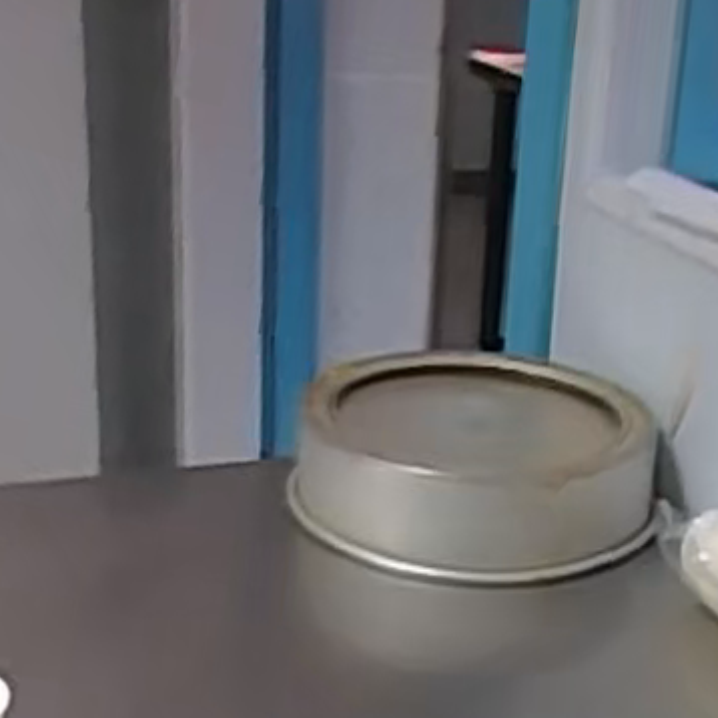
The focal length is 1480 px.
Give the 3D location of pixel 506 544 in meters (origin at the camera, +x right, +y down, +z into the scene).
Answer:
(0.096, 0.121, 0.960)

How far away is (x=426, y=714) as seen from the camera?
0.997 metres

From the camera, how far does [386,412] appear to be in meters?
1.076

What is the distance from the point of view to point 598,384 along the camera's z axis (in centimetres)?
110.4

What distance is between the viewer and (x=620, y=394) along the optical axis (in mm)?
1092

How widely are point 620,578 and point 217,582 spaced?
273 millimetres

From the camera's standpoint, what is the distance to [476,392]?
1.110 m

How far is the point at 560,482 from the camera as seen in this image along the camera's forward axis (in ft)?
3.145

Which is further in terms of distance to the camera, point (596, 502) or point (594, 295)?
point (594, 295)

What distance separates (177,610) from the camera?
1014 millimetres

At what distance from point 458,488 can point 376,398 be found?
16.8cm

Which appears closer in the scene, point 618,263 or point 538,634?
point 538,634

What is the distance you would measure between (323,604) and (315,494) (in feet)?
0.251

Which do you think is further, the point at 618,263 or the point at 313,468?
the point at 618,263

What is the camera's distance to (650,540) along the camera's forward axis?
0.983 metres

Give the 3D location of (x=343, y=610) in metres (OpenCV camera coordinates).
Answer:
(-0.010, 0.169, 0.988)

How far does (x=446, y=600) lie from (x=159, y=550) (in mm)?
205

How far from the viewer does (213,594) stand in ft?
3.310

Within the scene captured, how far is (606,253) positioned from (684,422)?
5.53 inches

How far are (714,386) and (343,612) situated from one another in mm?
301

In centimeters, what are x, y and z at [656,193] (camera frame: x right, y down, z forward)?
(21.0, -11.7, 104.3)
